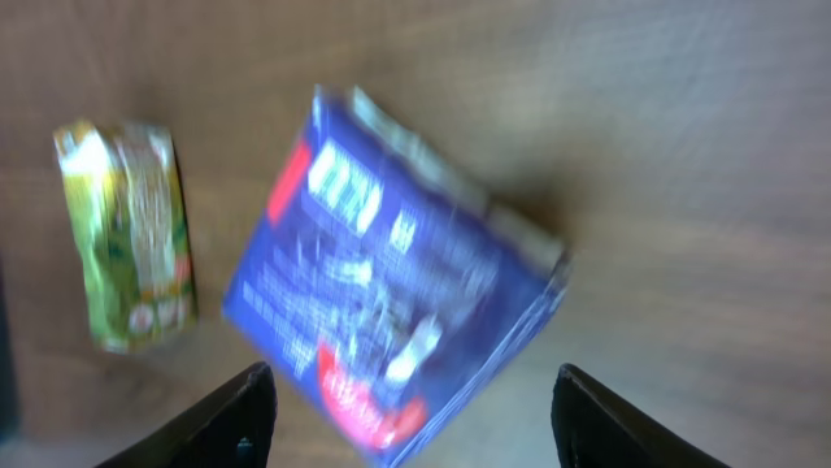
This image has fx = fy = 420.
Question: How far are the pincers' tips from the snack bag at <117, 161> in centimetres?
Answer: 23.9

